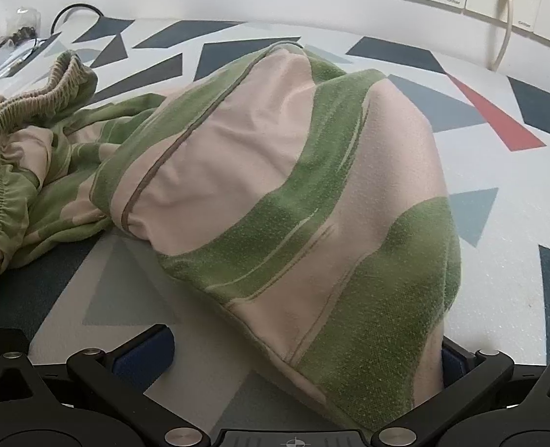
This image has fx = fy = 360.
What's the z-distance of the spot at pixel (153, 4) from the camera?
47.7 centimeters
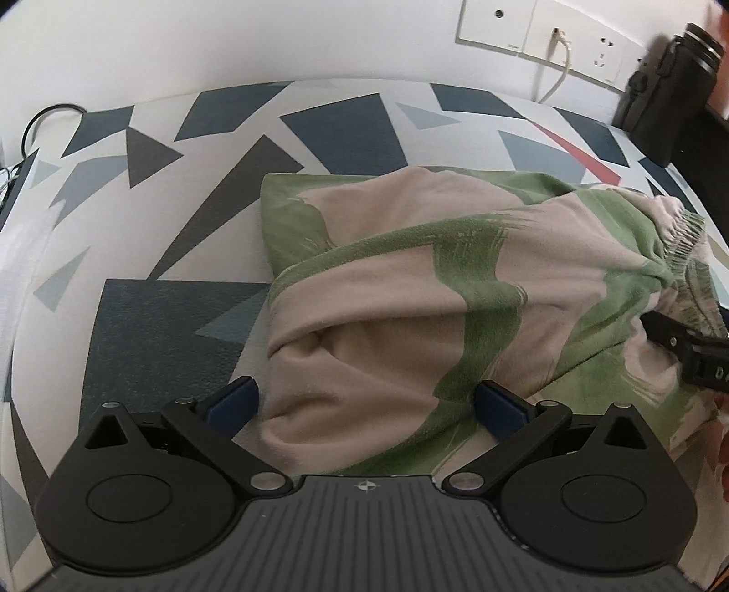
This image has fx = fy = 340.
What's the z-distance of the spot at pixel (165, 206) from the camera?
22.0 centimeters
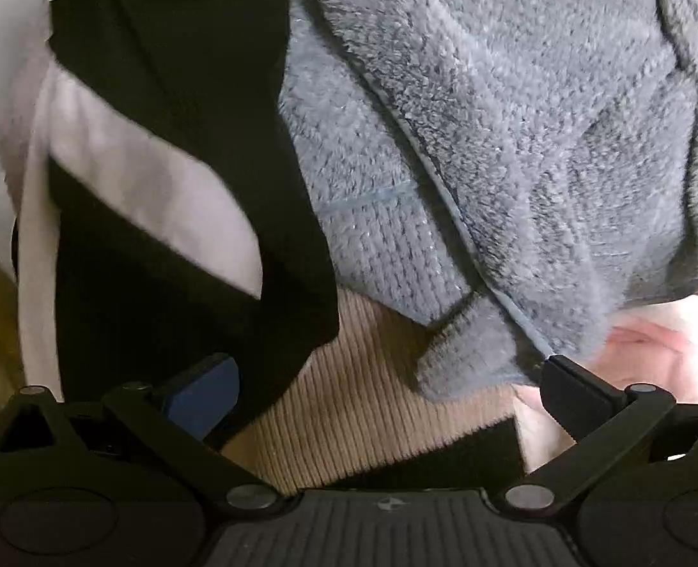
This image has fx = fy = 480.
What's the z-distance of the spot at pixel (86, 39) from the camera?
20.0 centimeters
